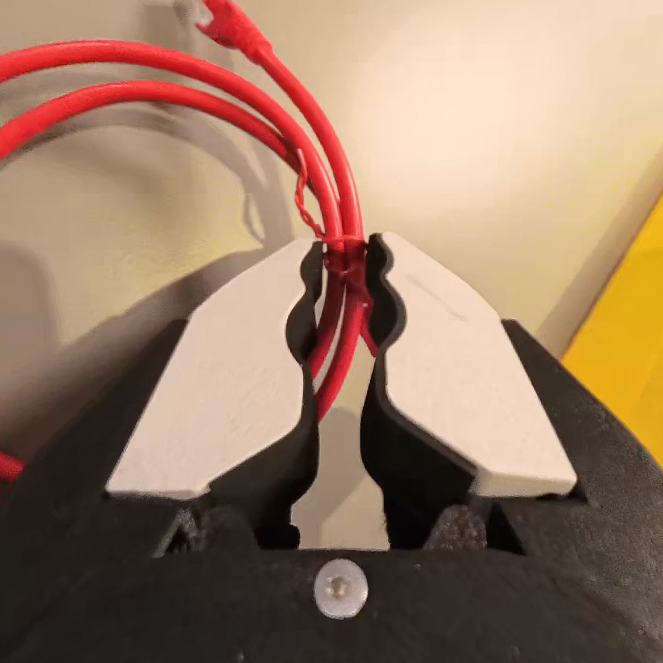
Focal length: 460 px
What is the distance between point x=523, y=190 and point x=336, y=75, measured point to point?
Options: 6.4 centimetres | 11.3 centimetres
11.3 centimetres
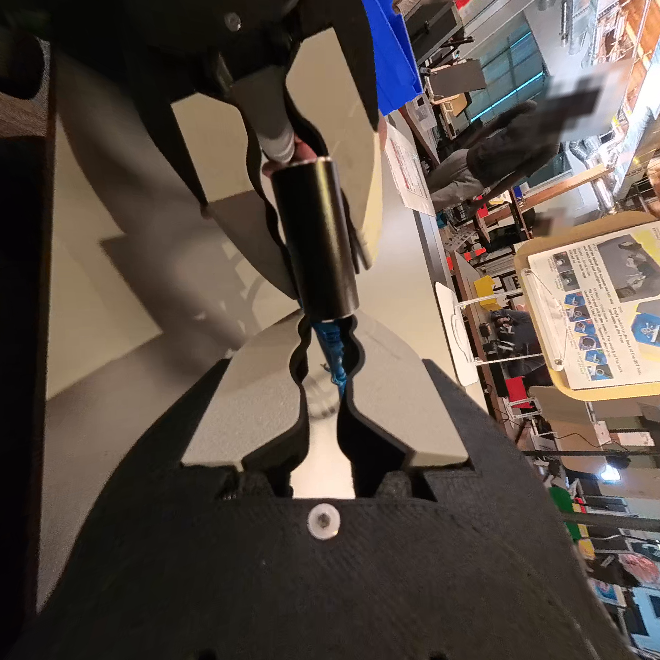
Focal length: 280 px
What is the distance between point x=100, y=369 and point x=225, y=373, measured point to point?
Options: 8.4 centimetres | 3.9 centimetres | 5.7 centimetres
8.4 centimetres
